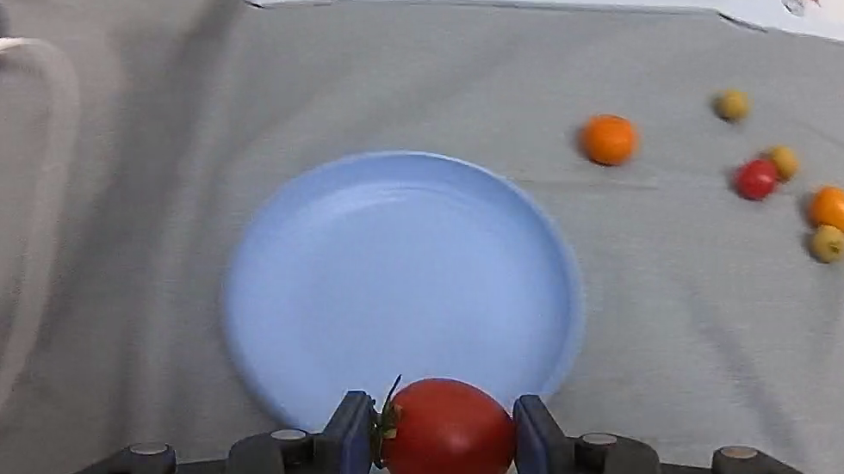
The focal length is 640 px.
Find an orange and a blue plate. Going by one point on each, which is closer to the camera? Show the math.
Orange: pixel (605, 138), depth ≈ 43.9 cm
Blue plate: pixel (381, 267), depth ≈ 38.3 cm
Compare the depths: 38.3 < 43.9
Closer to the camera: blue plate
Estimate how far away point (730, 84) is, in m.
0.50
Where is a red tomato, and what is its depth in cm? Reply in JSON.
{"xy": [448, 438], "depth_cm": 13.1}
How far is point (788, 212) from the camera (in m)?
0.43
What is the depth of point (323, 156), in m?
0.44
